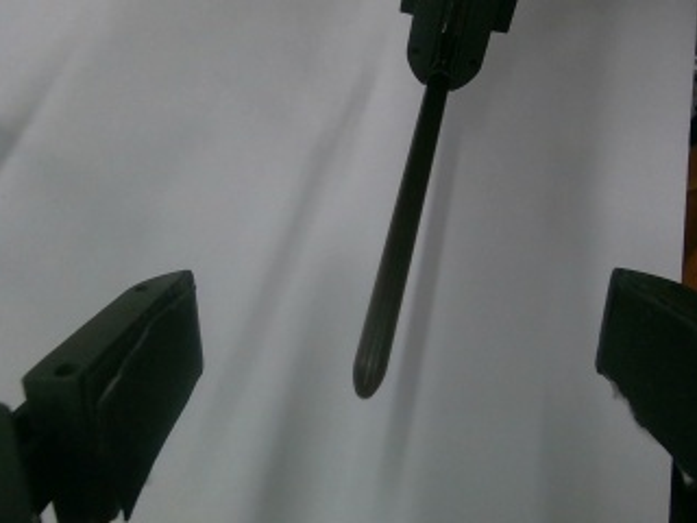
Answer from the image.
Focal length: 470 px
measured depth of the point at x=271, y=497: 155 mm.
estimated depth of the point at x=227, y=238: 187 mm.
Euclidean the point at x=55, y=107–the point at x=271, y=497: 182 mm.
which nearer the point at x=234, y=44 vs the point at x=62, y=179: The point at x=62, y=179.
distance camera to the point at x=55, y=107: 203 mm.
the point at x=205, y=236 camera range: 186 mm.
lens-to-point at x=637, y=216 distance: 201 mm.
